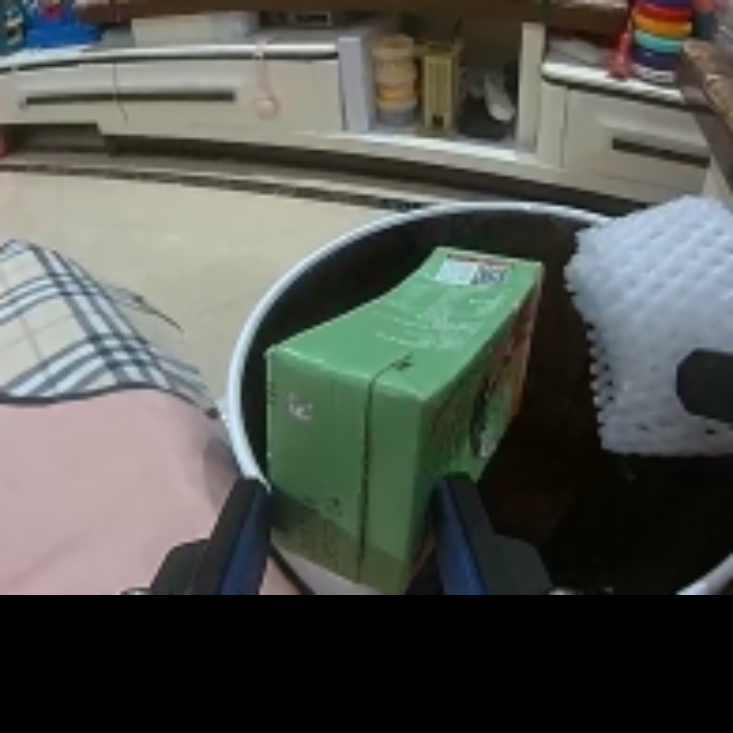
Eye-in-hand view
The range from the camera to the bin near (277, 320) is 0.232 meters.
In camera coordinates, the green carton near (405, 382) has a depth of 0.098 meters.
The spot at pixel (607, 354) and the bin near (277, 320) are 0.122 meters apart.
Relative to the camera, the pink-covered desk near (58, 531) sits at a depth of 0.182 meters.
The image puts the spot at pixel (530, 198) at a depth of 1.233 meters.
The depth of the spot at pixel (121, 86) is 1.379 meters.
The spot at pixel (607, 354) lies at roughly 0.172 meters from the camera.
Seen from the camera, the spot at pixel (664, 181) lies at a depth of 1.072 meters.
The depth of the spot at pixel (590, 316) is 0.176 meters.
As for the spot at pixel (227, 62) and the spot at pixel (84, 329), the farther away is the spot at pixel (227, 62).
